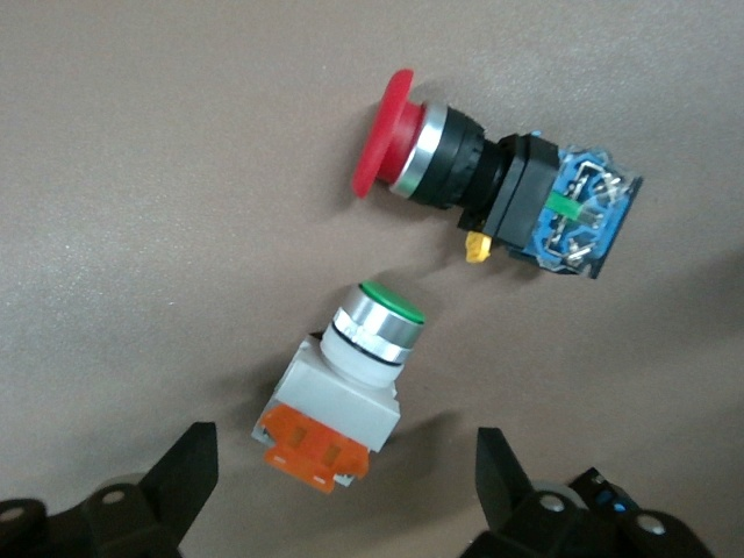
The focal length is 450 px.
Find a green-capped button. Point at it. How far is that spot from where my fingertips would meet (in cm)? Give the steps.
Where the fingertips would meet: at (347, 454), depth ≈ 16.4 cm
Green-capped button: at (373, 290), depth ≈ 13.8 cm
Ahead = object depth − fingertip depth = 13.8 − 16.4 = -2.6 cm
Right of the fingertips ≈ 1.0 cm
Down from the fingertips ≈ -6.0 cm
Total distance = √(ahead² + right² + down²) = √((-2.6)² + 1.0² + (-6.0)²) = 6.6 cm
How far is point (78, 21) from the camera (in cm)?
14.2
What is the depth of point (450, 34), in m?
0.14
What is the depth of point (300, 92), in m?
0.15
